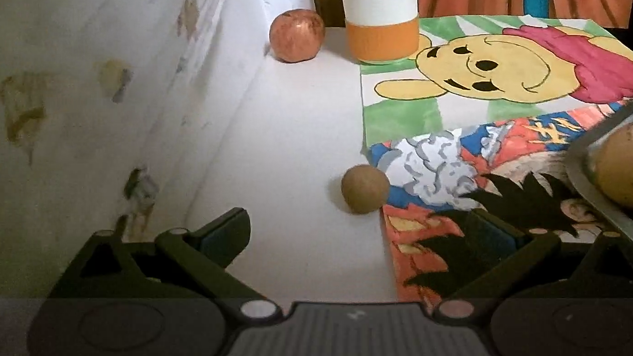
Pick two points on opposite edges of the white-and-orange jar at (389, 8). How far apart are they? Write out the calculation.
True size ≈ 7.5 cm
Edges: (344, 12), (417, 7)
Size in the image = √((417 - 344)² + (12 - 7)²) = 73 px
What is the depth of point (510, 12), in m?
0.642
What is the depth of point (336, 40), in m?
0.426
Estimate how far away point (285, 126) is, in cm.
27.3
